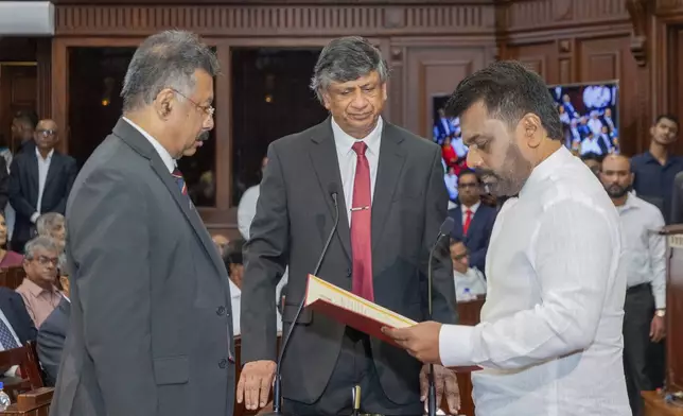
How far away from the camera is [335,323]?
3.00 meters

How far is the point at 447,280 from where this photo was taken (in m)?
3.04

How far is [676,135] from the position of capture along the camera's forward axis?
7227 millimetres

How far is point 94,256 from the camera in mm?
2250

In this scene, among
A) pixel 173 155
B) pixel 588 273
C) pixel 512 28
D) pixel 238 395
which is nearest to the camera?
pixel 588 273

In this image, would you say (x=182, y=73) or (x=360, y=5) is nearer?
(x=182, y=73)

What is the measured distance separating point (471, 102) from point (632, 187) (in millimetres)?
4891

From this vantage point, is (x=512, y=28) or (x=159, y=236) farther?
(x=512, y=28)

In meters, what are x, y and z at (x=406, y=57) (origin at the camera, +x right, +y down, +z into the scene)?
(0.50, -1.15, 8.95)

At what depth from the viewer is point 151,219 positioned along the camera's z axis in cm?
232

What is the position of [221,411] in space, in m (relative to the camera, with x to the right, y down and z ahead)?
(-0.26, 0.43, 2.48)

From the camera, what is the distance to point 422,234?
306 centimetres

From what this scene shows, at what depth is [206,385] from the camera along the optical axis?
94.9 inches

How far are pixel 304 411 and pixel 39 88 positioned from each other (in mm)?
7054

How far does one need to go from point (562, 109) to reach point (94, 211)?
6.01m

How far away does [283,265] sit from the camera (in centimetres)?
309

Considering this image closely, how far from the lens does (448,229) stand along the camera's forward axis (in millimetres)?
2500

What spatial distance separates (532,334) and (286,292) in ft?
3.53

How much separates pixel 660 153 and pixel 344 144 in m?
4.58

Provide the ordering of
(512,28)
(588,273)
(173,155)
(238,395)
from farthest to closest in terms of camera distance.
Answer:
(512,28) > (238,395) > (173,155) > (588,273)

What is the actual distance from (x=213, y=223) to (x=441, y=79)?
208 cm

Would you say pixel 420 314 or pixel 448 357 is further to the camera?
pixel 420 314

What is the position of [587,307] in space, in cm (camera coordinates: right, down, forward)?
(44, 18, 208)
